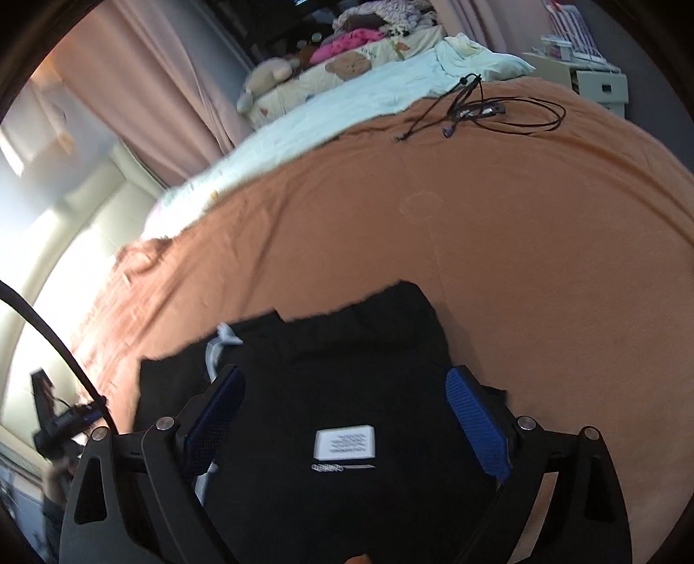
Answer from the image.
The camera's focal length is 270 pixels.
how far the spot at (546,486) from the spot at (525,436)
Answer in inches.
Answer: 5 inches.
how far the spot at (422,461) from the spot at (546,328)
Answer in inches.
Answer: 6 inches.
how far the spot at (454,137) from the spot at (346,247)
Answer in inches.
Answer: 11 inches.
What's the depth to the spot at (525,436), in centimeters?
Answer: 6 centimeters.
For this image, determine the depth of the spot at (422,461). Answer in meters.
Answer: 0.15 meters.
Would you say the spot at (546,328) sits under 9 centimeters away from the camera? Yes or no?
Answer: No.
